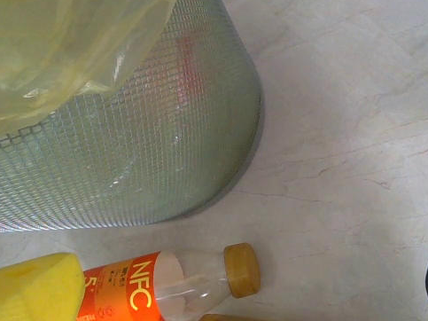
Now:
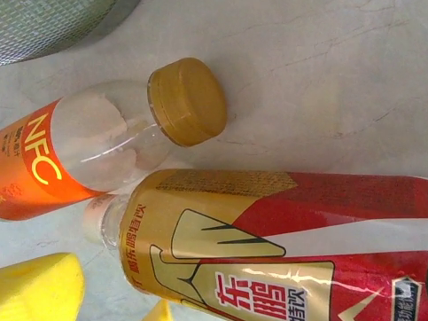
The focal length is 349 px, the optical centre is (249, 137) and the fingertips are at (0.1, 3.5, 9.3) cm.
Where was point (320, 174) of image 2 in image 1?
out of view
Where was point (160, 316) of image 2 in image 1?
out of view
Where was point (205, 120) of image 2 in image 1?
[253, 282]
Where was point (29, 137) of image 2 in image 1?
[135, 275]
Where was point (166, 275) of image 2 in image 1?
out of view
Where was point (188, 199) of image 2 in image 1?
out of view
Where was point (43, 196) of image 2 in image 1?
[127, 319]
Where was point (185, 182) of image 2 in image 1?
out of view
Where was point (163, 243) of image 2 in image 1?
out of view
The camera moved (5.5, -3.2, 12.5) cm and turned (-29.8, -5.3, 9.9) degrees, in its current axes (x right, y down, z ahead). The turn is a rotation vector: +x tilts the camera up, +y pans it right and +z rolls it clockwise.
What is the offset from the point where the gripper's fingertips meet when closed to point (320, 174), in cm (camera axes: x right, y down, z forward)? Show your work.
Same point in image 1: out of view, so can't triangulate
Depth by eye ~ 15.9 cm
Right of the camera = (x - centre x) * depth / focal length = (320 - 249) * 15.9 / 349 = 3.2 cm
Down from the camera = (y - centre y) * depth / focal length = (174 - 137) * 15.9 / 349 = 1.7 cm
Offset = (right, down, depth) - fingertips = (3.2, 1.7, 15.9) - (0.1, 3.5, 9.3) = (3.1, -1.8, 6.6) cm
Between the fingers? no
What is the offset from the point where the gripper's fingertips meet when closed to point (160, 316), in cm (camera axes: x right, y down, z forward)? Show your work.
Same point in image 1: out of view, so can't triangulate
Depth by eye ~ 17.8 cm
Right of the camera = (x - centre x) * depth / focal length = (160 - 249) * 17.8 / 349 = -4.5 cm
Down from the camera = (y - centre y) * depth / focal length = (316 - 137) * 17.8 / 349 = 9.1 cm
Offset = (right, down, depth) - fingertips = (-4.5, 9.1, 17.8) - (0.1, 3.5, 9.3) = (-4.6, 5.6, 8.5) cm
Between the fingers? no
